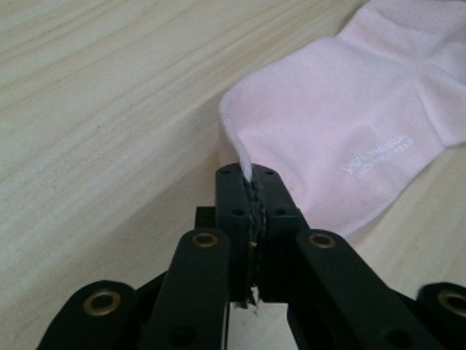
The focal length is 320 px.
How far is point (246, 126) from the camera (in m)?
0.12
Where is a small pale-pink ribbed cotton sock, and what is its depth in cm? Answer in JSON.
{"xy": [347, 114], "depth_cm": 14.2}
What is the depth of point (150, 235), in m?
0.12
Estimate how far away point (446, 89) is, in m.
0.16
